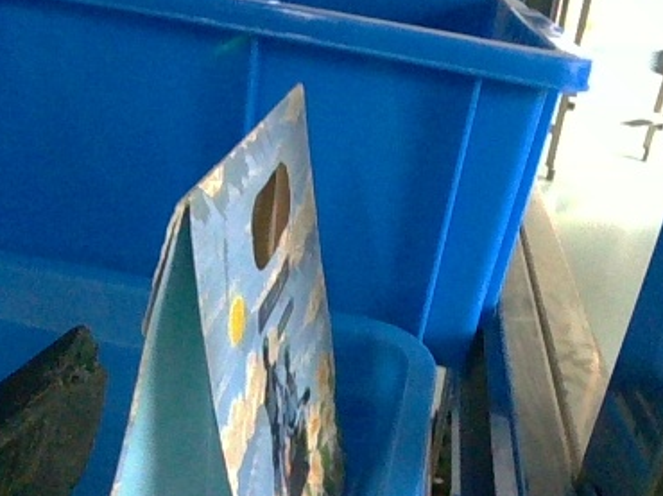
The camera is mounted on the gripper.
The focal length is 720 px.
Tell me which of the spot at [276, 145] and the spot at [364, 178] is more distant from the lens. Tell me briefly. It's the spot at [364, 178].
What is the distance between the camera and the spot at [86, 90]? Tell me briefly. Roughly 13.2 in.
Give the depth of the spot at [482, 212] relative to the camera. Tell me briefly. Approximately 13.2 in.
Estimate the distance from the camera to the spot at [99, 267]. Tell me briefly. The depth is 14.9 in.
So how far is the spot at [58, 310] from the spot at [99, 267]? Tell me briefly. It's about 1.2 in.
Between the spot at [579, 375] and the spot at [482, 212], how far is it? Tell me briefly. I'd say 3.5 in.
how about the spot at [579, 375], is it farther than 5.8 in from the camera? yes
